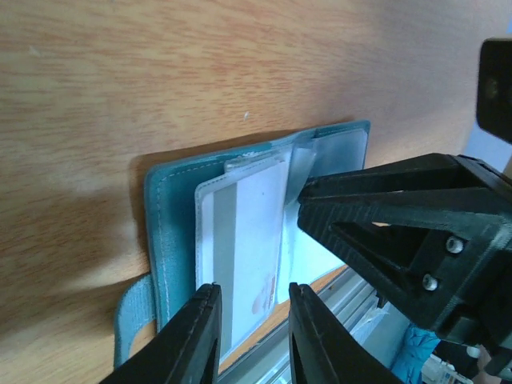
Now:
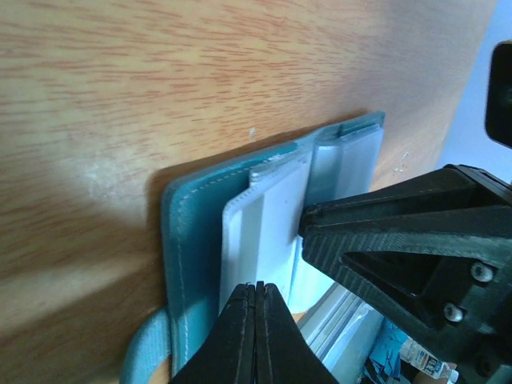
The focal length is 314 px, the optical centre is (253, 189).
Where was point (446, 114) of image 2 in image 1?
[461, 124]
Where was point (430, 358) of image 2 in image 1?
[456, 380]
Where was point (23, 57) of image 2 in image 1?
[82, 46]
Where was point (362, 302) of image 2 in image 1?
[373, 305]
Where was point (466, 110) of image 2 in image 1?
hidden
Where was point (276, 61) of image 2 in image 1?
[265, 59]
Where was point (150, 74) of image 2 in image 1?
[163, 63]
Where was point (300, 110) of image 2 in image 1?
[290, 101]
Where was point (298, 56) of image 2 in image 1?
[286, 56]
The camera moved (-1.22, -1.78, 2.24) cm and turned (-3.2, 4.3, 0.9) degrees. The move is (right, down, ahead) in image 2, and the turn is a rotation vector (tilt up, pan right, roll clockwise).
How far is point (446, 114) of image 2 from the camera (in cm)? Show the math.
Match in image 1: (461, 124)
Lens distortion: small
With the camera's turn undone = (461, 124) rotated by (3.2, -4.3, -0.9) degrees = (430, 106)
Disparity in x = 430 - 446 = -16 px
Pixels from centre = 430 - 253 = 177 px
Depth = (focal length × move right - pixels from centre × move ahead) / disparity = (314 × (-1.22) - 177 × 2.24) / (-16) = (-383.08 - 396.48) / (-16) = -779.56 / (-16) = 48.7 cm
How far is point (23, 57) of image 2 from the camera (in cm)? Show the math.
Match in image 1: (82, 46)
Lens distortion: small
With the camera's turn undone = (82, 46) rotated by (3.2, -4.3, -0.9) degrees = (42, 20)
Disparity in y = 20 - 57 = -37 px
Pixels from centre = 20 - 189 = -169 px
Depth = (focal length × move down - pixels from centre × move ahead) / disparity = (314 × (-1.78) - (-169) × 2.24) / (-37) = (-558.92 - (-378.56)) / (-37) = -180.36 / (-37) = 4.9 cm
